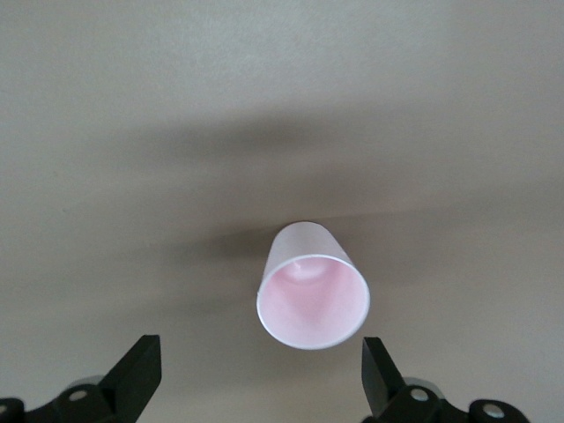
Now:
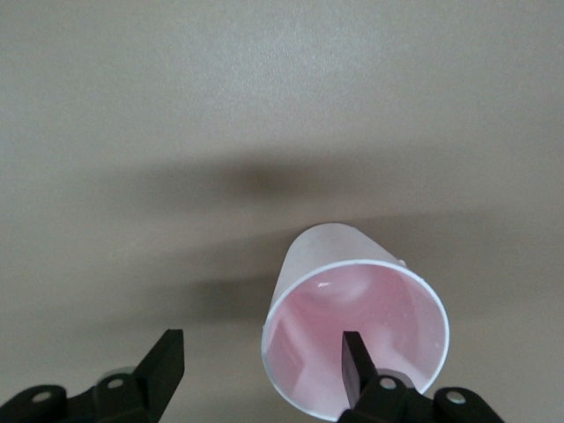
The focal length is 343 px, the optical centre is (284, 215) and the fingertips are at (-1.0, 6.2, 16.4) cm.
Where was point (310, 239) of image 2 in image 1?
[291, 234]
